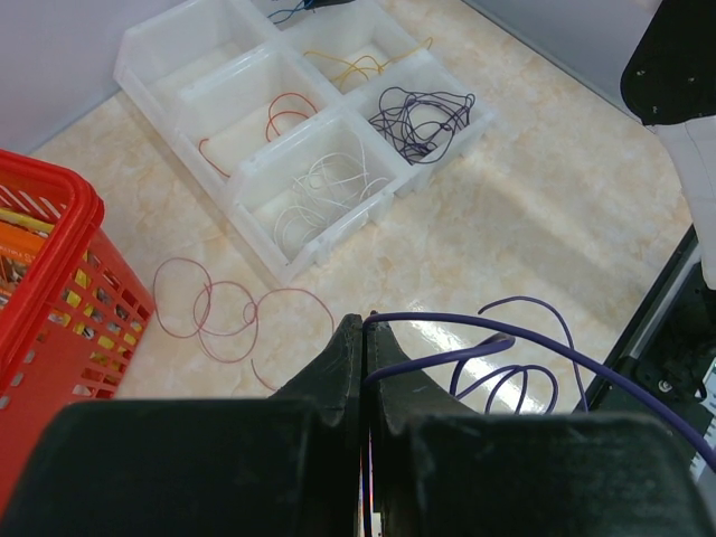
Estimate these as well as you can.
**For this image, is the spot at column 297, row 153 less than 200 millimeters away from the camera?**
No.

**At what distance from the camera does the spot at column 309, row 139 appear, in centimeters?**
Roughly 49.9 centimeters.

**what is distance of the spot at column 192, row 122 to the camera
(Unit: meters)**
Roughly 0.525 meters.

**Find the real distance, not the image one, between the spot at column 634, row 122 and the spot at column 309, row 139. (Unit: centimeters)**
Roughly 49.4 centimeters.

